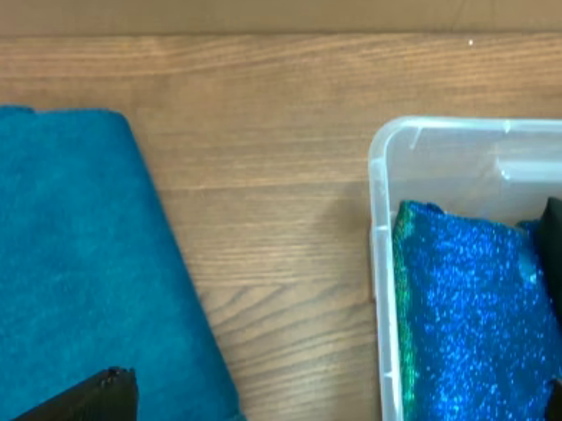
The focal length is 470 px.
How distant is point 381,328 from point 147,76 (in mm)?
340

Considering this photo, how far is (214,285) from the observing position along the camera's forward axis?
39.1cm

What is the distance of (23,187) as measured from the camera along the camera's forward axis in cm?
36.0

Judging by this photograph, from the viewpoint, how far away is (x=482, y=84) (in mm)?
450

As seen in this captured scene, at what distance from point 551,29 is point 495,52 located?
73mm

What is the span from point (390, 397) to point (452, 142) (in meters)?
0.162

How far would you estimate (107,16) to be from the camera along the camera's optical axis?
461 millimetres

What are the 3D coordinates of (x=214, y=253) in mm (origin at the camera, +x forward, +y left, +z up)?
(401, 54, -36)

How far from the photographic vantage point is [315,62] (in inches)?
18.30

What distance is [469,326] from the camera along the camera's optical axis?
12.34 inches

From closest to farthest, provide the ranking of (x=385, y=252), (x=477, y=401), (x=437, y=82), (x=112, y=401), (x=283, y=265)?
1. (x=112, y=401)
2. (x=385, y=252)
3. (x=477, y=401)
4. (x=283, y=265)
5. (x=437, y=82)

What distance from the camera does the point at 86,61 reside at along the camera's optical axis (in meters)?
0.473

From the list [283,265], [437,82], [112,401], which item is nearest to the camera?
[112,401]

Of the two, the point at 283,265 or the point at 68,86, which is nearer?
the point at 283,265

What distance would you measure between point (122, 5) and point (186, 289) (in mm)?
271

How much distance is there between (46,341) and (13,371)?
0.089ft

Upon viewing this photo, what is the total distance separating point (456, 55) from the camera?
0.463 metres

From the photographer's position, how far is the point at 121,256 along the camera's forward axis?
34.7 centimetres

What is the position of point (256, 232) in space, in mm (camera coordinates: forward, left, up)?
(406, 20, -19)

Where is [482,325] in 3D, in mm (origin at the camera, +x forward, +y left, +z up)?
(313, -142, -81)

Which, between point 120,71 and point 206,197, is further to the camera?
point 120,71

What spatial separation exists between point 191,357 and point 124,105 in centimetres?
24.9
